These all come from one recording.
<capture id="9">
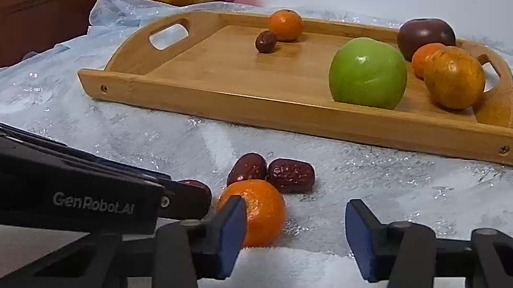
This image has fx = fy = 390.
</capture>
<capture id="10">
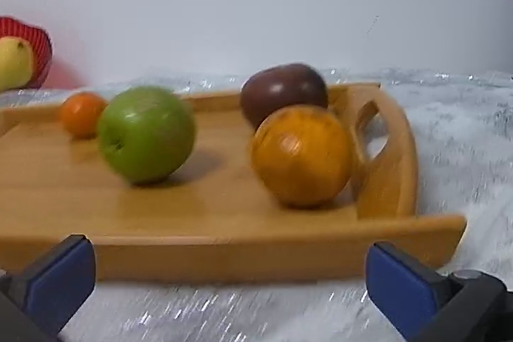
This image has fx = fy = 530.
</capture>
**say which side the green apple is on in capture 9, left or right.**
right

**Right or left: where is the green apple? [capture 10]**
left

